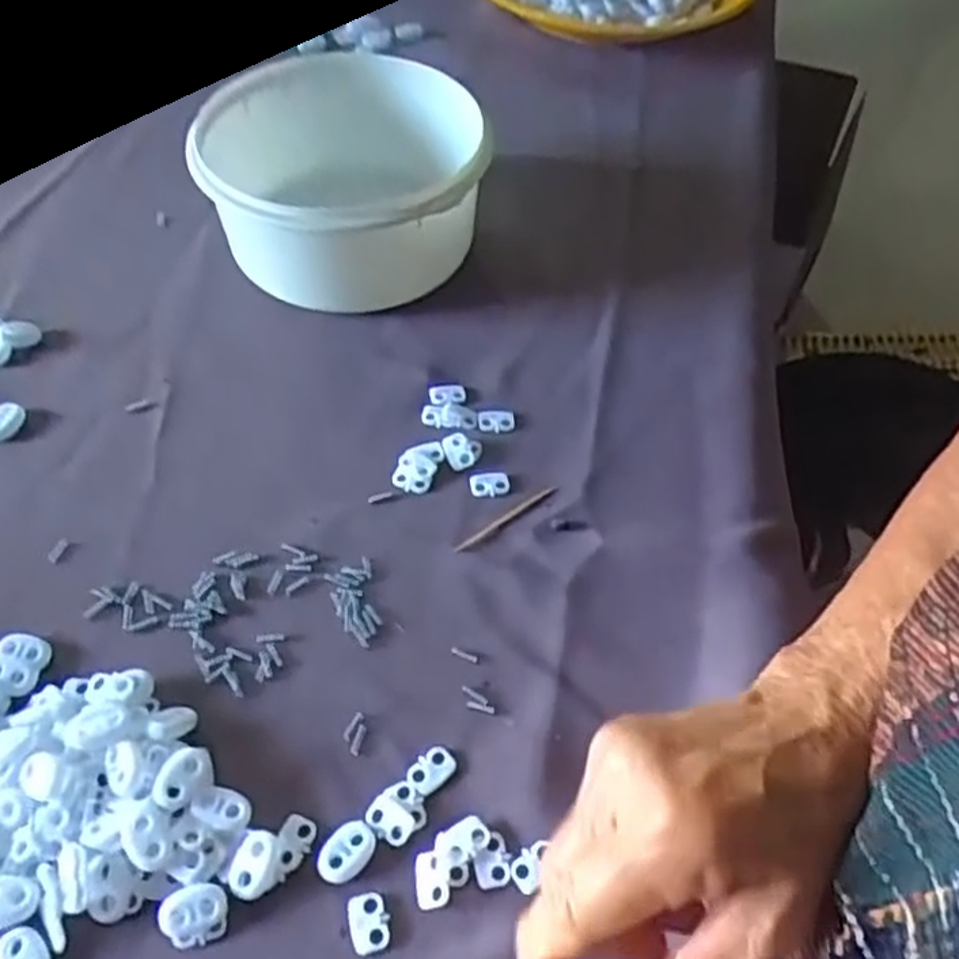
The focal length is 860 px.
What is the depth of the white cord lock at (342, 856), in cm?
31.3
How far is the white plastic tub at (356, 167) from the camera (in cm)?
49.1
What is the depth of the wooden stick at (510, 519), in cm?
40.9
